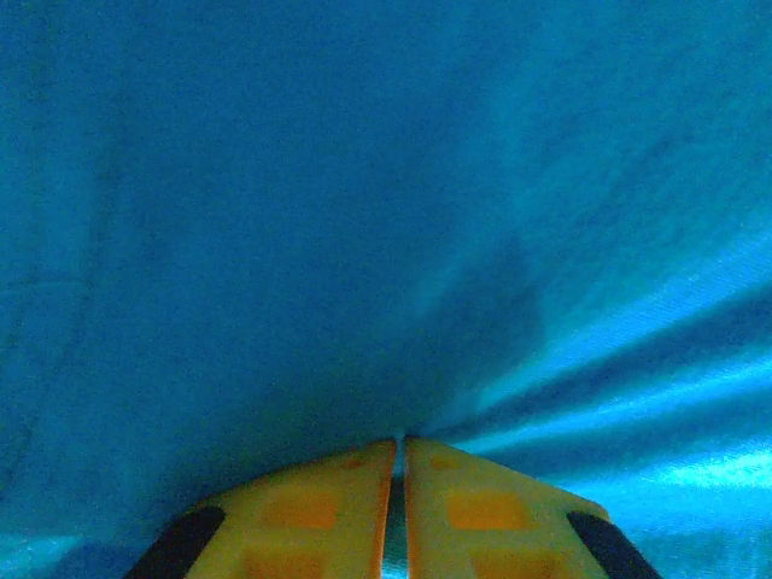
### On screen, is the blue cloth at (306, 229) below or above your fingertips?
above

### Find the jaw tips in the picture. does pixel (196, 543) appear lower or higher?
lower

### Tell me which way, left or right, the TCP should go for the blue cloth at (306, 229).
left

